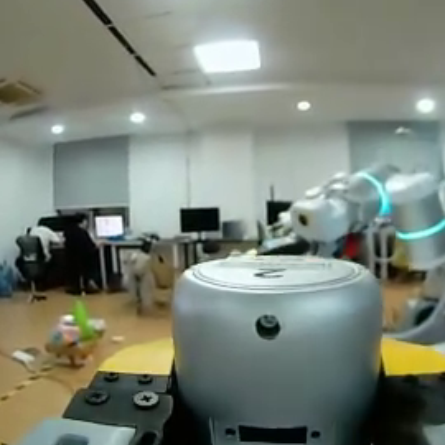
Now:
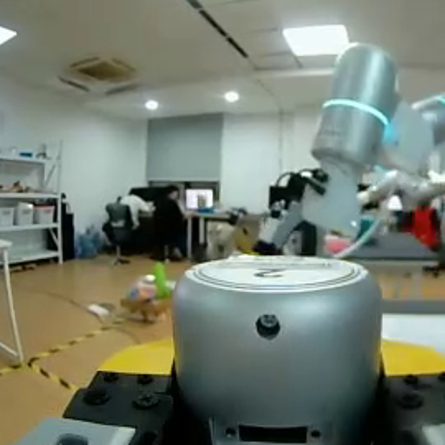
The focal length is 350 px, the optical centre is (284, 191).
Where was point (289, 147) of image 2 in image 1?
[196, 167]
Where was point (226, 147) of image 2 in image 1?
[133, 170]
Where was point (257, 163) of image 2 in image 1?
[166, 186]
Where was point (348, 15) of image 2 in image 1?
[262, 30]
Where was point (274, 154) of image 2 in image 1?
[182, 175]
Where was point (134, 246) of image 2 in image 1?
[48, 280]
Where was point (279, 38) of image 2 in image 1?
[189, 55]
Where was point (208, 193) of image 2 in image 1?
[117, 220]
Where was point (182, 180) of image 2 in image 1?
[90, 207]
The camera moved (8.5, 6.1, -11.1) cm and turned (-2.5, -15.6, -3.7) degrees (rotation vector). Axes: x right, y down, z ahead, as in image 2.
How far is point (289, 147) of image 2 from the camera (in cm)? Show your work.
Match in image 1: (196, 167)
Lens distortion: small
Without the rotation = (196, 167) rotated by (2.5, 15.6, 3.7) degrees = (295, 150)
Shift in x = 295 - 289 = 6 px, too small to triangulate
Depth by eye ≈ 546.9 cm
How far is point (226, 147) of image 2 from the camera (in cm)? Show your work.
Match in image 1: (133, 170)
Lens distortion: too large to triangulate
Depth by eye ≈ 559.1 cm
